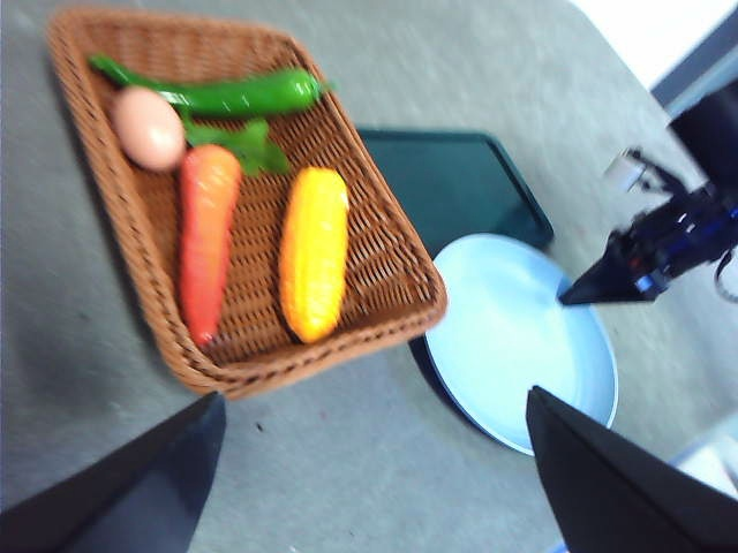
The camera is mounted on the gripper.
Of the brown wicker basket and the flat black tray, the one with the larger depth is the flat black tray.
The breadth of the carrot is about 31 mm.
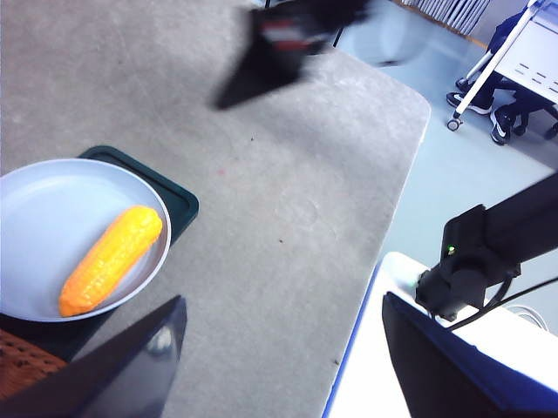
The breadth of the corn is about 43 mm.
